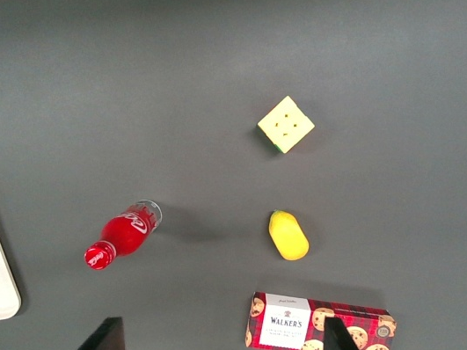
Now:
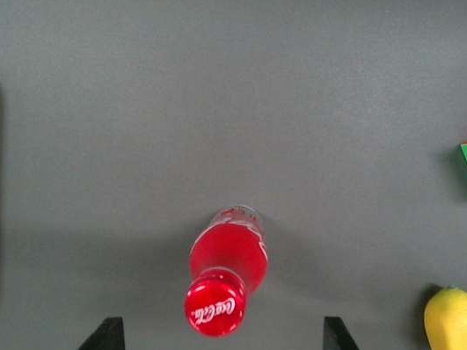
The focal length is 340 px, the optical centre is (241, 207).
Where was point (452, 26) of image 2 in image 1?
[227, 54]
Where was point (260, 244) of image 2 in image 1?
[134, 223]
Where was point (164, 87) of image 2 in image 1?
[73, 146]
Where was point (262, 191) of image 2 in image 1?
[151, 188]
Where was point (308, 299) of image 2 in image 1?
[201, 242]
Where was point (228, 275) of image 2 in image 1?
[101, 244]
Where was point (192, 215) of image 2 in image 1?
[117, 214]
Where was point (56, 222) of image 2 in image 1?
[42, 242]
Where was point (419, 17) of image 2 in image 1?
[206, 55]
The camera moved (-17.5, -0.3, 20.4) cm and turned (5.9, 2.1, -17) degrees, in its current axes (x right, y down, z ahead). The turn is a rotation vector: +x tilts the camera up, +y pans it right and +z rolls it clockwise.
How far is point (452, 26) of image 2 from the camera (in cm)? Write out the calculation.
Match in image 1: (227, 54)
Lens distortion: small
Without the rotation = (227, 54) rotated by (-5.9, -2.1, 17) degrees = (254, 95)
Shift in x = 254 - 452 = -198 px
Pixels from centre = 254 - 241 = 13 px
Depth = (focal length · move right - pixels from centre · move ahead) / shift = (340 · (-17.5) - 13 · 20.4) / (-198) = (-5950 - 265.2) / (-198) = -6215.2 / (-198) = 31.4 cm
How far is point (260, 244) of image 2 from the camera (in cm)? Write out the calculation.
Match in image 1: (134, 223)
Lens distortion: small
Without the rotation = (134, 223) rotated by (-5.9, -2.1, 17) degrees = (114, 224)
Shift in x = 114 - 260 = -146 px
Pixels from centre = 114 - 241 = -127 px
Depth = (focal length · move right - pixels from centre · move ahead) / shift = (340 · (-17.5) - (-127) · 20.4) / (-146) = (-5950 - (-2590.8)) / (-146) = -3359.2 / (-146) = 23.0 cm
